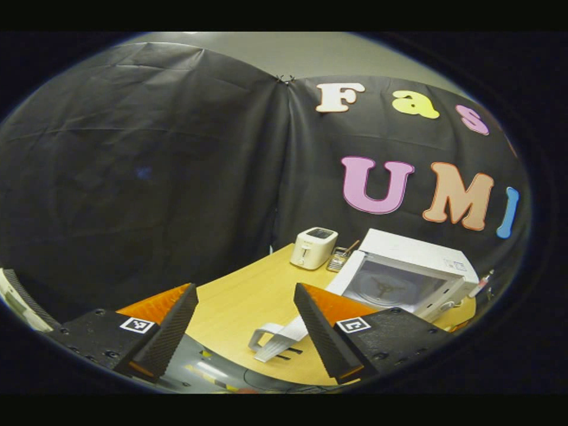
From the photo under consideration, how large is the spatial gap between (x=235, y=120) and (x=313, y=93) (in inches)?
20.07

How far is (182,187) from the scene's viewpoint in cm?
59.4

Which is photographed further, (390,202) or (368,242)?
(390,202)

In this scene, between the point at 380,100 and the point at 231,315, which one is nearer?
the point at 231,315

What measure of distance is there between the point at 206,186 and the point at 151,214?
9.67 inches

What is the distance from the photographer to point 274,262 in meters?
0.815

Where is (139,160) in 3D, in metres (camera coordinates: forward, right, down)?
(0.442, -0.438, -0.193)

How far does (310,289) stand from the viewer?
12.8cm

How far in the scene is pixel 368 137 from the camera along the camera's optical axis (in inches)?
30.17

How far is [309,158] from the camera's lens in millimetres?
918

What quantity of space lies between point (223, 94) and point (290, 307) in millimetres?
935

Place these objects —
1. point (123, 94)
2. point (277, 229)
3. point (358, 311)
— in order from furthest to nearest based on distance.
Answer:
point (277, 229) > point (123, 94) > point (358, 311)

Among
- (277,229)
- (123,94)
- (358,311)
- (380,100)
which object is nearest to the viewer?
(358,311)

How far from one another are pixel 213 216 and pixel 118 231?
387 millimetres

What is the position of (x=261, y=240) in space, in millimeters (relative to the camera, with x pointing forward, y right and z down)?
(1045, -122, 176)

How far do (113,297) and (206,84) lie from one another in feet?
3.292

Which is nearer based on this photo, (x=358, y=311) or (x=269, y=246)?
(x=358, y=311)

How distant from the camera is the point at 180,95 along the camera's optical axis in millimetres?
477

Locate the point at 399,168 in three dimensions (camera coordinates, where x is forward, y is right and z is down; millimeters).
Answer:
(711, 523, -220)

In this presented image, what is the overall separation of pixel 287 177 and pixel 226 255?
546 millimetres

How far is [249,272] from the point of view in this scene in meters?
0.696

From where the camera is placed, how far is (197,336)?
322 millimetres

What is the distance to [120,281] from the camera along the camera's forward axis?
1.427ft
